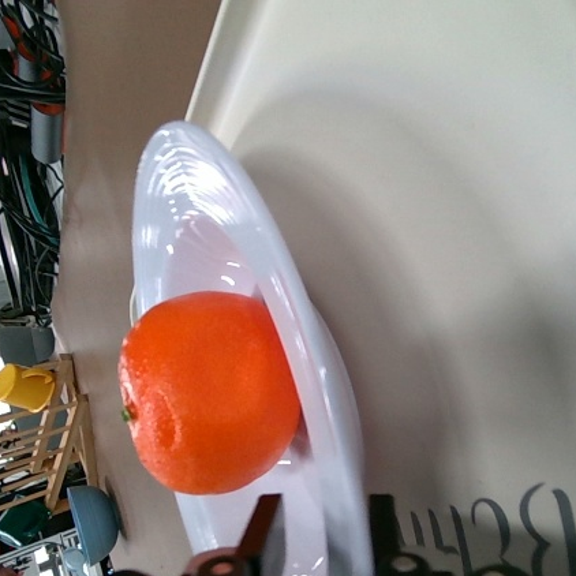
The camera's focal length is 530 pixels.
Is the plate near [180, 179] less than 7cm away from the gripper tips or not? Reply YES or NO. Answer: NO
State the distance between the gripper fingertips and the orange near [208, 389]. (Unit: centimeters) Roughly is fine. Answer: 5
